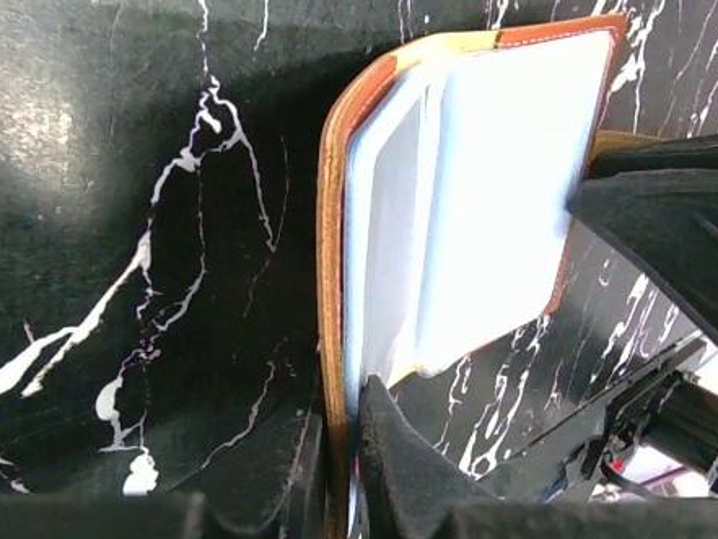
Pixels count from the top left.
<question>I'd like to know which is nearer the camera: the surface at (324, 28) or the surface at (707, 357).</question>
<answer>the surface at (324, 28)</answer>
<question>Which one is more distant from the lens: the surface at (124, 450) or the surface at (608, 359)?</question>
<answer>the surface at (608, 359)</answer>
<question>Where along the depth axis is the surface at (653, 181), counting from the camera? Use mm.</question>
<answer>189 millimeters</answer>
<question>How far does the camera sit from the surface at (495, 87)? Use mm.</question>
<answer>158 millimeters</answer>
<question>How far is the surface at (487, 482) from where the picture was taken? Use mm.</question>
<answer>318 millimeters</answer>
